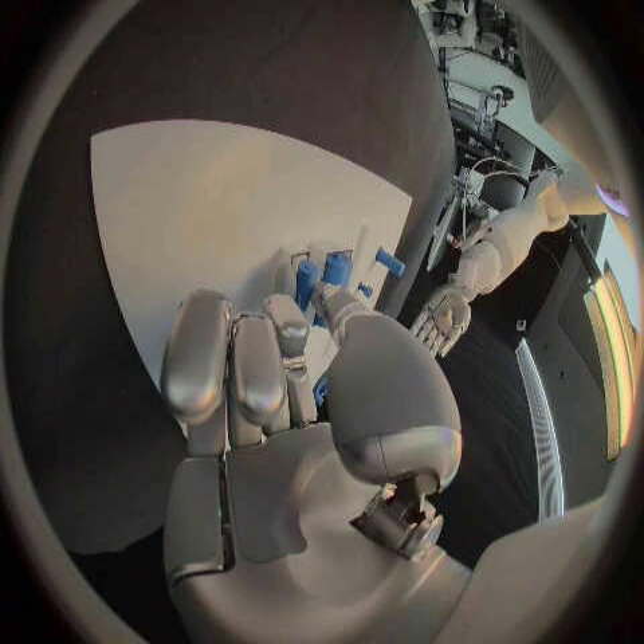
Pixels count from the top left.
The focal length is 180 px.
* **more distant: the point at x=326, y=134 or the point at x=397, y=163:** point at x=397, y=163
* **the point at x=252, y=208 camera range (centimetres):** 10.2
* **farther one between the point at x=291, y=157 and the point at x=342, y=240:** point at x=342, y=240
